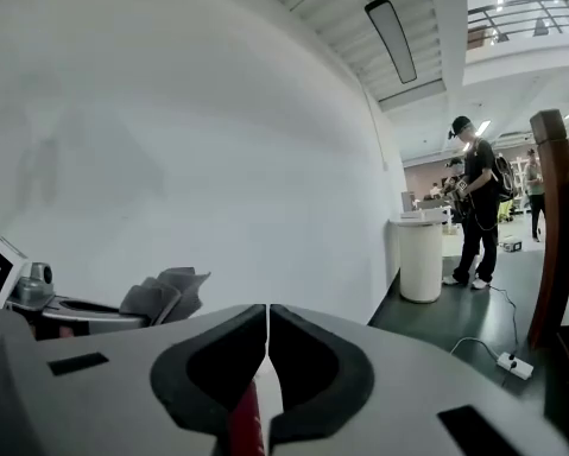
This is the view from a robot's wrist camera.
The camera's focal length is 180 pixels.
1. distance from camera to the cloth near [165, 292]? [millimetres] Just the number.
152
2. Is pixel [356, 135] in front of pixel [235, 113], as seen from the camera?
nope
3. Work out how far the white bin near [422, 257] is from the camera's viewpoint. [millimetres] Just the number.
1404
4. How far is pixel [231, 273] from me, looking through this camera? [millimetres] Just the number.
482
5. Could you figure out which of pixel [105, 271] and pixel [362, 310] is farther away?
pixel [362, 310]
